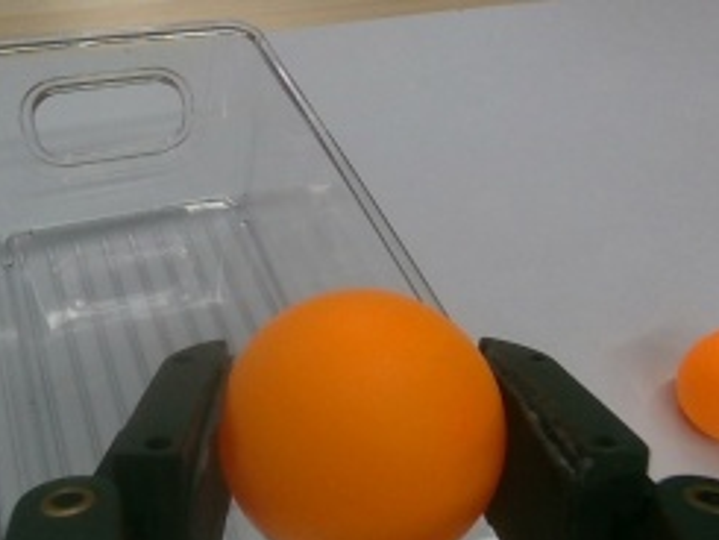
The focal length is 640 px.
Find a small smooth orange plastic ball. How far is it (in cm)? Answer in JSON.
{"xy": [362, 435], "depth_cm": 6.9}
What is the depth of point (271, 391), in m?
0.07
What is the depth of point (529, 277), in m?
0.26
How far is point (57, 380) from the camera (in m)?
0.21
